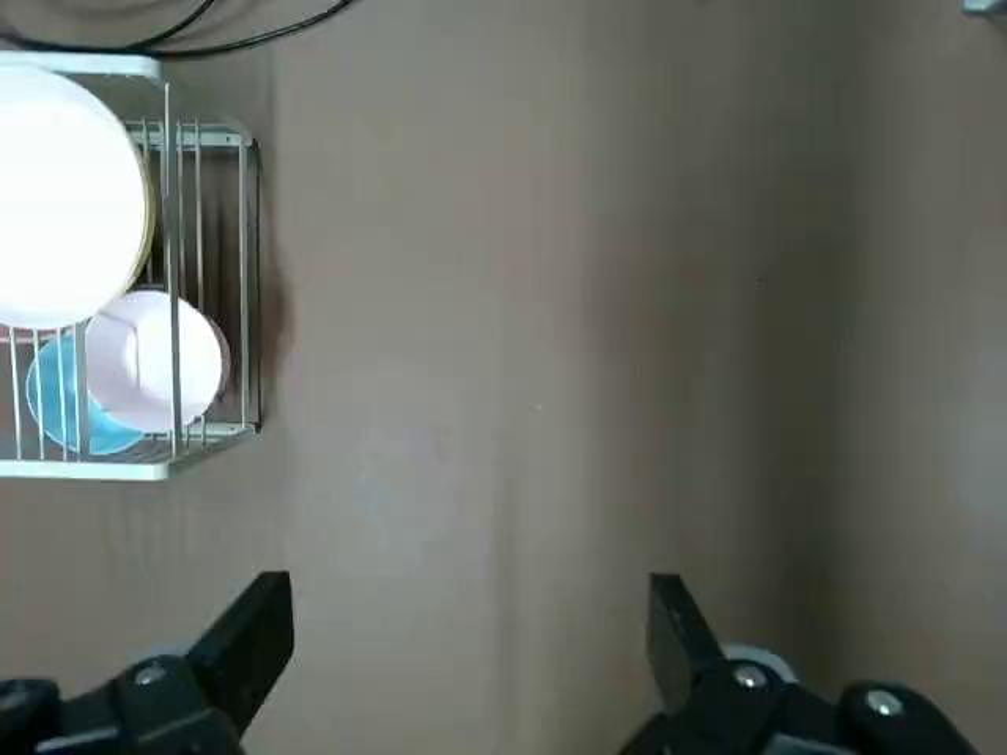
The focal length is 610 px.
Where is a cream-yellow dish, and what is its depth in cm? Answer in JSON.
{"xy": [65, 195], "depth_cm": 45.4}
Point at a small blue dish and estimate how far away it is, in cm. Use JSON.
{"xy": [52, 373], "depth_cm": 55.8}
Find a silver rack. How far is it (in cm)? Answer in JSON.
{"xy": [216, 449], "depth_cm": 56.2}
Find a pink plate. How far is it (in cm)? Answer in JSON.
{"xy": [153, 364], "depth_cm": 54.4}
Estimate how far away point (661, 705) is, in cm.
65.6
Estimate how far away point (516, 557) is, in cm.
64.3
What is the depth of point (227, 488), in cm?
63.8
